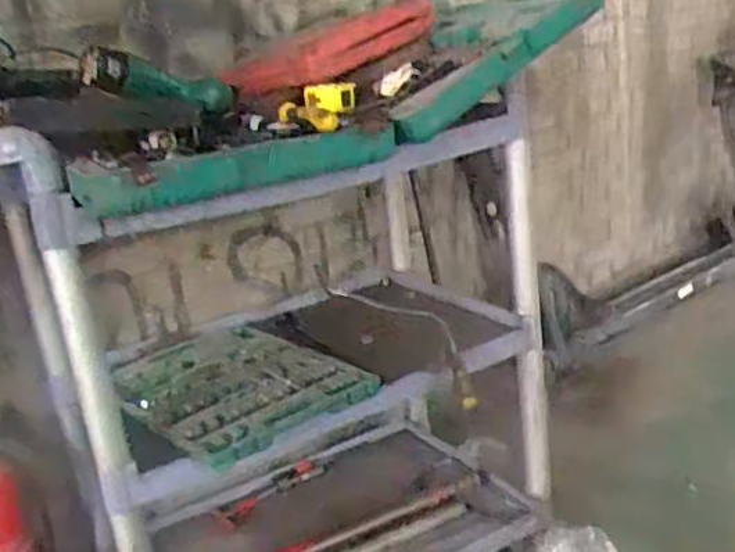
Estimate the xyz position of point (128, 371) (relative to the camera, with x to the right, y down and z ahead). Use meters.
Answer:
(-0.364, 0.145, 1.191)

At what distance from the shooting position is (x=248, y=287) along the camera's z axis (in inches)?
63.30

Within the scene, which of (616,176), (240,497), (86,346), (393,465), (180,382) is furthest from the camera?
(616,176)

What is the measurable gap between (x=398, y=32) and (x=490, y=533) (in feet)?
2.659

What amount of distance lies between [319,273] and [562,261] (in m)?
0.822

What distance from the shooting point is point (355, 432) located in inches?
61.08

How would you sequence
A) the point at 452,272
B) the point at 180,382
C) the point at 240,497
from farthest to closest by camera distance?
the point at 452,272 → the point at 240,497 → the point at 180,382

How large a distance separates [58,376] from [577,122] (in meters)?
1.550

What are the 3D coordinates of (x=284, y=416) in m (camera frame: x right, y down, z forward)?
(-0.109, 0.186, 1.030)

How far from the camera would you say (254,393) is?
1065 millimetres

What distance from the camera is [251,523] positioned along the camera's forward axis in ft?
4.616

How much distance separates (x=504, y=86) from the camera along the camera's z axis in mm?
1152

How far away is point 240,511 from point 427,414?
42.8cm

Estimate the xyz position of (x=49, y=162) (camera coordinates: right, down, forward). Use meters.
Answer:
(-0.388, -0.138, 0.954)

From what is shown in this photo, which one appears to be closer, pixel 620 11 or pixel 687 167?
pixel 620 11

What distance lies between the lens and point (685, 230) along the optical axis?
8.348 ft

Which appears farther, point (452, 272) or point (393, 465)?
point (452, 272)

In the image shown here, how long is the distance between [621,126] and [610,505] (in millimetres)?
1258

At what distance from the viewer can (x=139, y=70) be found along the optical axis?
944mm

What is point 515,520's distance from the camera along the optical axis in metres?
1.309

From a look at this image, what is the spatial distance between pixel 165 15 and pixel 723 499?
1409mm

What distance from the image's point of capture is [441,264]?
1.904 metres

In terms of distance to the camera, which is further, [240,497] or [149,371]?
[240,497]
